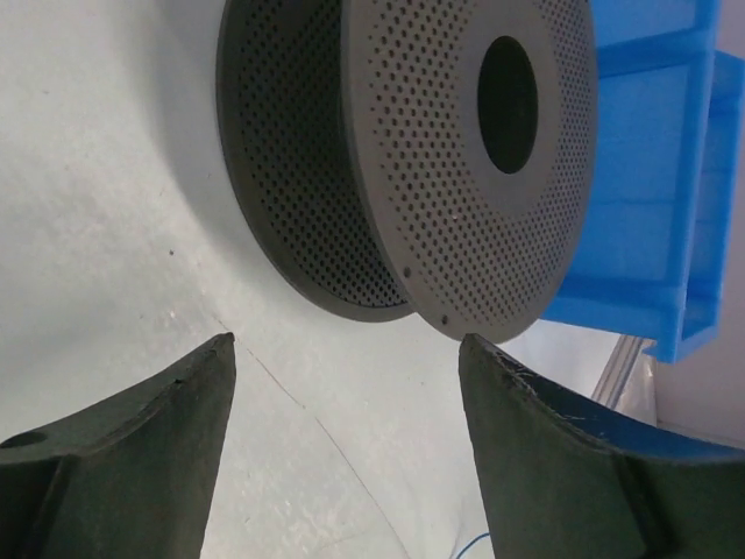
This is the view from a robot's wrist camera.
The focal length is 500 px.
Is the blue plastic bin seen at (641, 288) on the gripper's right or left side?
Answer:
Right.
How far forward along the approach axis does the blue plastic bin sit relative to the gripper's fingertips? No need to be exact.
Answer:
10 cm.
